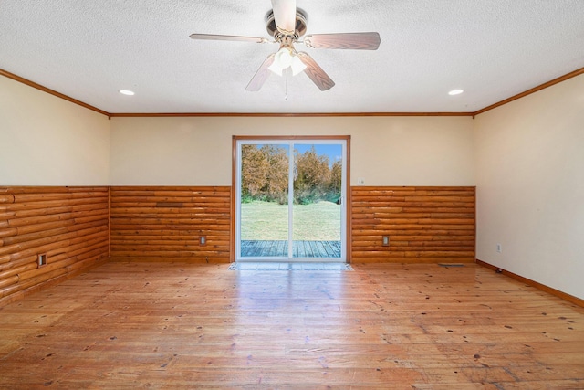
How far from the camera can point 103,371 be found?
71.3 inches

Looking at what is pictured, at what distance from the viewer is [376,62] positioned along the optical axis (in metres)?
2.56

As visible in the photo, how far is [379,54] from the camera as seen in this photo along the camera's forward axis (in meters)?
2.41

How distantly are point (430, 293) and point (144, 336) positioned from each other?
3222 mm

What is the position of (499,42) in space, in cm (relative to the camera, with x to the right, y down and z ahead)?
(185, -136, 220)

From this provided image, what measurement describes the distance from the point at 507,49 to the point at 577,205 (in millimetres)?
2027

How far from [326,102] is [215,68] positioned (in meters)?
1.76

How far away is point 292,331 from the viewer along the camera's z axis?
7.63ft

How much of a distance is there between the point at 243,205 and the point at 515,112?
448cm

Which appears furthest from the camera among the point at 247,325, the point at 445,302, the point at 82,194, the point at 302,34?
the point at 82,194

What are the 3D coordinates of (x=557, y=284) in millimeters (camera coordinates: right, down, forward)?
(3254, 1098, 3033)

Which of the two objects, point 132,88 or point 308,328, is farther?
point 132,88

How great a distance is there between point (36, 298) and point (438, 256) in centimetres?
584

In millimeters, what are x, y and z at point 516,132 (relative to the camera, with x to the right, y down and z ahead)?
(3250, -900, 3584)

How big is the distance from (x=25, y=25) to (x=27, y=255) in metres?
2.64

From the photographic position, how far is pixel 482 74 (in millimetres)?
2840

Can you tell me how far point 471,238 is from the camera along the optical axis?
438 cm

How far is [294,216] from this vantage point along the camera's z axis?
4543 mm

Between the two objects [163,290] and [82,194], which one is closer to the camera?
[163,290]

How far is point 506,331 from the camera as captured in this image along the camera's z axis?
2.33 m

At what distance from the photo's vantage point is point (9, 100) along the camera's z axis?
2.88m

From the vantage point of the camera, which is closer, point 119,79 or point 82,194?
point 119,79

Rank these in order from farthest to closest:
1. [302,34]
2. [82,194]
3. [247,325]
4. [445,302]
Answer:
1. [82,194]
2. [445,302]
3. [247,325]
4. [302,34]
